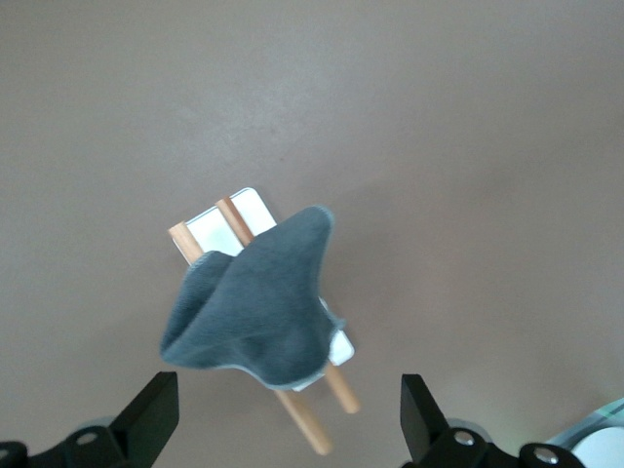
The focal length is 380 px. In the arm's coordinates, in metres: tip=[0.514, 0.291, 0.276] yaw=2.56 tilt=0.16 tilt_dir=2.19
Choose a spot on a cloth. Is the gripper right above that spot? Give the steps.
Cloth: pixel (250, 312)
Spot straight below the gripper: (276, 293)
Gap right in the picture ~ -0.021 m
Gap up in the picture ~ -0.012 m
Picture right, in the arm's axes = (cos(yaw), sin(yaw)) = (cos(2.56), sin(2.56)) = (-0.836, 0.549)
Picture up, in the arm's axes = (-sin(yaw), cos(yaw)) = (-0.549, -0.836)
Move = gap right * picture right + gap up * picture up = -0.021 * (-0.836, 0.549) + (-0.012) * (-0.549, -0.836) = (0.024, -0.001) m
Target = tip + move = (0.514, 0.291) + (0.024, -0.001) = (0.538, 0.290) m
Distance to move = sqrt(0.024**2 + (-0.001)**2) = 0.024 m
Lined up (within 0.02 m)? 0.024 >= 0.02, so no
